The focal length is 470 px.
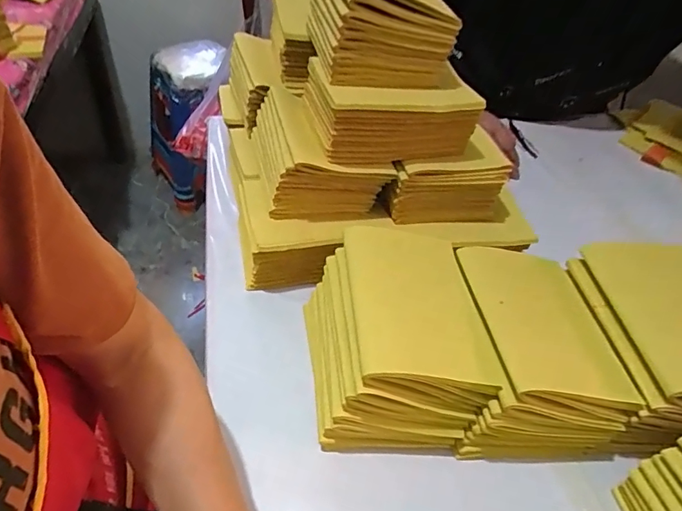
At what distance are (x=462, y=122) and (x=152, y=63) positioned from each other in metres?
1.573

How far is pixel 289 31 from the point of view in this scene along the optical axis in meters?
0.582

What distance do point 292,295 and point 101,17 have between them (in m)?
1.765

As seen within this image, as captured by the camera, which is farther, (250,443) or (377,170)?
(377,170)

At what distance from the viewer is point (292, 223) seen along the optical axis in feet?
1.717

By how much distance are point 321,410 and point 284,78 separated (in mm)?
416

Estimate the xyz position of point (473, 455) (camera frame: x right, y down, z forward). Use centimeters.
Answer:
(11.5, 17.7, 43.0)

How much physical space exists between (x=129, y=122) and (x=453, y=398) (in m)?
2.015

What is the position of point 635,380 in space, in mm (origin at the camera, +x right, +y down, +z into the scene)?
(241, 103, 414)

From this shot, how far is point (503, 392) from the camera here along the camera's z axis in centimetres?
38.4

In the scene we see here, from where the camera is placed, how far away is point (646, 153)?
88.5 centimetres

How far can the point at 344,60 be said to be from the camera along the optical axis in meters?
0.455

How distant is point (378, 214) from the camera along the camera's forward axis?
0.554 metres

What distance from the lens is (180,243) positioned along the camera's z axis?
1867 mm

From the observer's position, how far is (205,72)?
5.476ft

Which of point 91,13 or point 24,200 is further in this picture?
point 91,13

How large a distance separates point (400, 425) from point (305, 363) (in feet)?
0.439

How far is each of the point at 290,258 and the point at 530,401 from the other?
10.46 inches

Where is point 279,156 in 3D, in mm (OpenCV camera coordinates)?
(-67, -108, 506)

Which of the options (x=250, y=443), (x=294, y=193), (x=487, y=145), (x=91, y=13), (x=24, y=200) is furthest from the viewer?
(x=91, y=13)

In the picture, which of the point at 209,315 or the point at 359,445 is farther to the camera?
the point at 209,315

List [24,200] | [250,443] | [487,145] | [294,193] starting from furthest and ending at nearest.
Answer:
1. [487,145]
2. [294,193]
3. [250,443]
4. [24,200]

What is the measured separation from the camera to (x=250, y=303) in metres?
0.530
